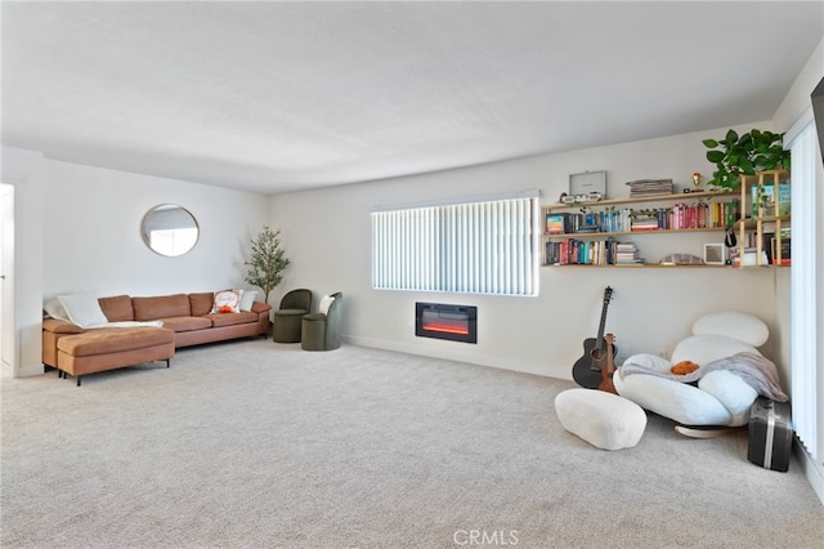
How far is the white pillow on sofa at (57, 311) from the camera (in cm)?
523.0
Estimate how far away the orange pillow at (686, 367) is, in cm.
354.7
